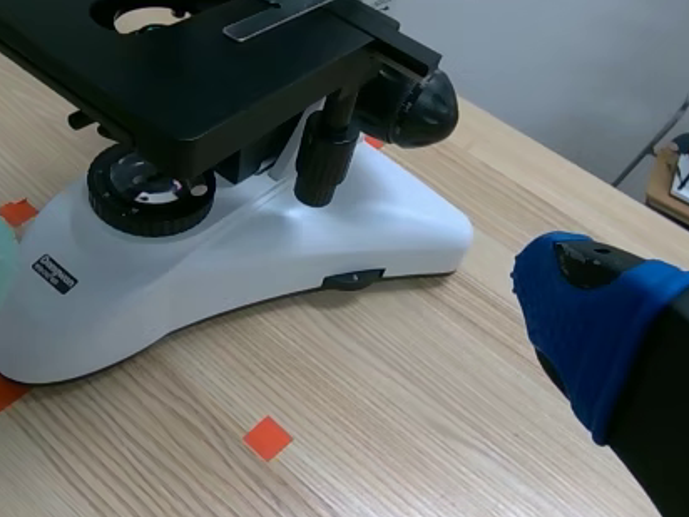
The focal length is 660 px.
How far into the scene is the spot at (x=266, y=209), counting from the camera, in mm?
365 mm.
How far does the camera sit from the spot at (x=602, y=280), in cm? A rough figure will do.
10 cm.
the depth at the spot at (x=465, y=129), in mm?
583 mm.
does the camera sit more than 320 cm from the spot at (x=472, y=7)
Nope.
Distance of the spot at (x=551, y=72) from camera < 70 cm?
Nope.
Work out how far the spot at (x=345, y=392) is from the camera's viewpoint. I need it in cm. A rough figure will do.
37 cm.
